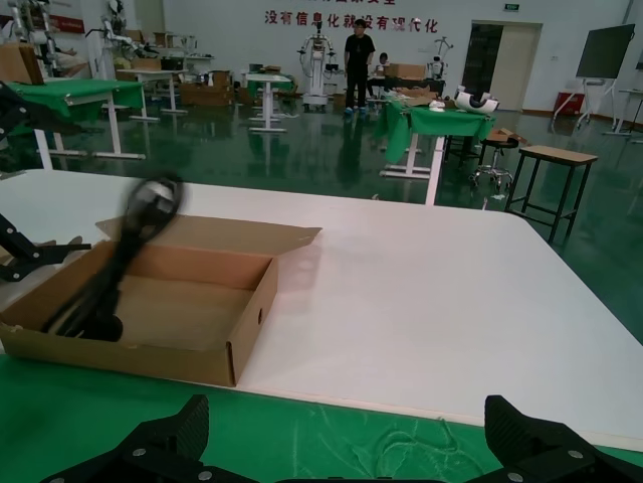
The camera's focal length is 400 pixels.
Work out how far pixel (503, 337) is from the camera's viewpoint.
Answer:
About 0.495 m from the camera.
I need to know: is pixel (590, 325) over 1 m from the camera? (yes/no)
Answer:
no
Distance between pixel (379, 387) and pixel (365, 86) please
Answer:
They're about 6.395 m apart.
Of pixel (26, 426) and pixel (278, 169), which sits deeper in the scene?
Answer:
Pixel (278, 169) is deeper.
Which one is closer up, pixel (365, 86) or pixel (379, 387)?
Answer:
It looks like pixel (379, 387) is nearer.
what is distance of pixel (483, 183) to the camera
Answer:
It's roughly 3.939 m from the lens.
Length of the straight line joining pixel (483, 183) and pixel (278, 169)?
Answer:
About 2.053 m, straight-line.
Give the 3D distance separating pixel (590, 325) and pixel (503, 337).
Answer:
About 0.135 m.
